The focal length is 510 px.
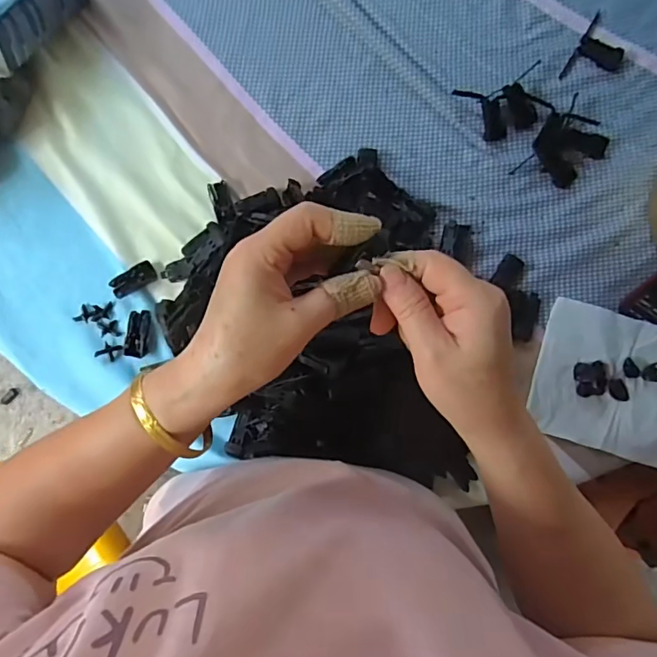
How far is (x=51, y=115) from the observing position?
0.550 meters

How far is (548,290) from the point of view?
1.710ft

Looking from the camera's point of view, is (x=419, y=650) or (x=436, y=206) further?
(x=436, y=206)

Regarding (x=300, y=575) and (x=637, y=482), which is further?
(x=637, y=482)

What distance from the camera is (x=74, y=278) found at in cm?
53.7

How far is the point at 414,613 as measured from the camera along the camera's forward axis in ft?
0.692

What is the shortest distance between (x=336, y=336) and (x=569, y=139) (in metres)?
0.348

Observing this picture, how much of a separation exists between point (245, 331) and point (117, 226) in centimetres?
35.6

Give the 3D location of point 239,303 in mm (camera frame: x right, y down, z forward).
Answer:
(-44, -12, 249)

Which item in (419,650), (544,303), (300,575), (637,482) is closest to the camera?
(419,650)

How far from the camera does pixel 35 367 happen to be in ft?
1.725

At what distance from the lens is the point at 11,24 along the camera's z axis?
0.486m

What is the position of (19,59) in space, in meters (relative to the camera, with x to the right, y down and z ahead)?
(-0.311, -0.270, 0.514)

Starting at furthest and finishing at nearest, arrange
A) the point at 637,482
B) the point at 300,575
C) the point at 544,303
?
the point at 637,482 → the point at 544,303 → the point at 300,575

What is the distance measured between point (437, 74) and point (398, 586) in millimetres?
512

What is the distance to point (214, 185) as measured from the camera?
20.90 inches

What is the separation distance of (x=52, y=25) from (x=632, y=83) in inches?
24.33

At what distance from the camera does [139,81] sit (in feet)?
1.820

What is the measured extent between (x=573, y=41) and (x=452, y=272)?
1.479ft

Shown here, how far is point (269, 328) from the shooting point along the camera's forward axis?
0.249 m

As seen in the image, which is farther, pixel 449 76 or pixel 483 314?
pixel 449 76

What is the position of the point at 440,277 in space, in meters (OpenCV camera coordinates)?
(0.058, -0.027, 0.265)

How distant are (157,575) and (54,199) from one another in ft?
1.519
